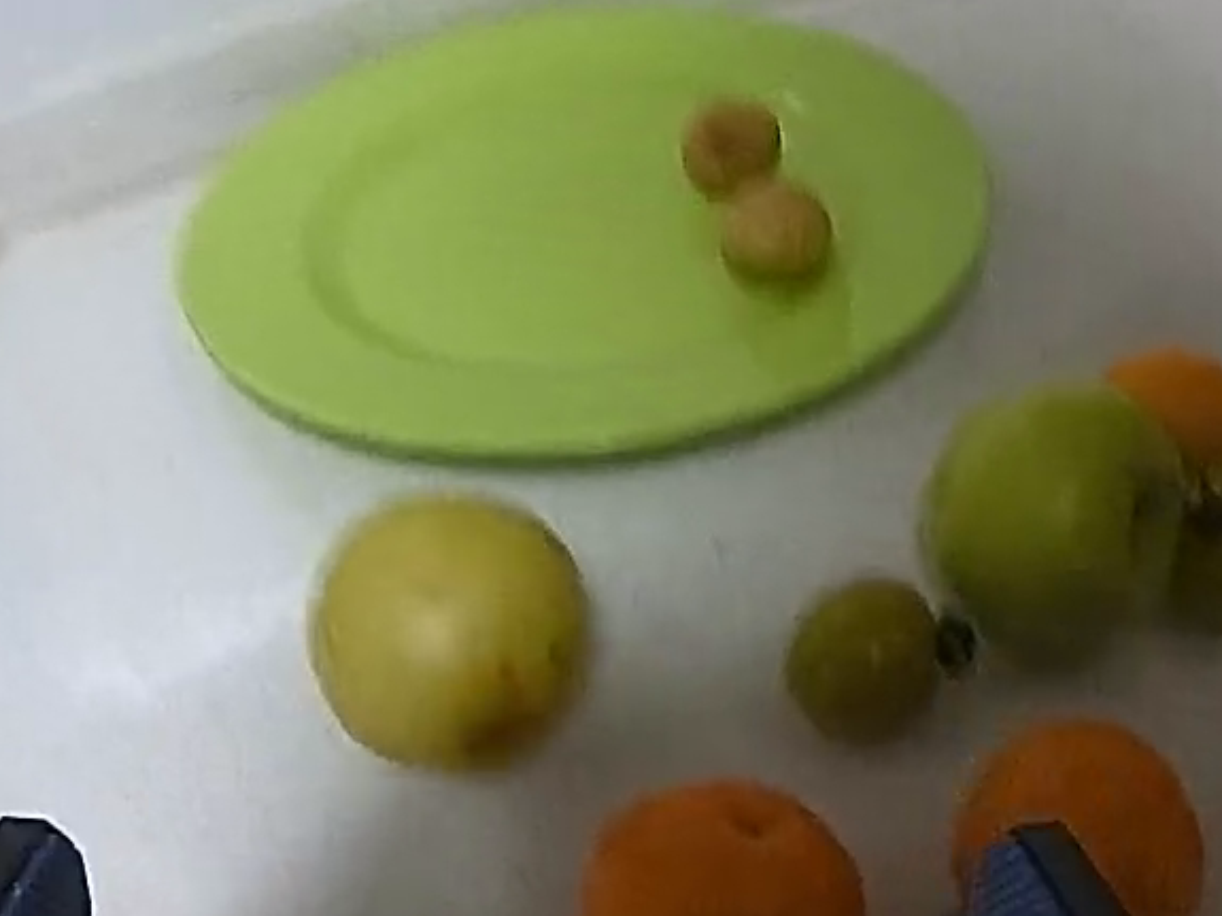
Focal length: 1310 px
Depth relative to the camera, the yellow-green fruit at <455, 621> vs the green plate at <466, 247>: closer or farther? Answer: Closer
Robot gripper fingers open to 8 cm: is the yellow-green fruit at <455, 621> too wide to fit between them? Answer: No
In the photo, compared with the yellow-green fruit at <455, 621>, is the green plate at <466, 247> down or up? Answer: Up
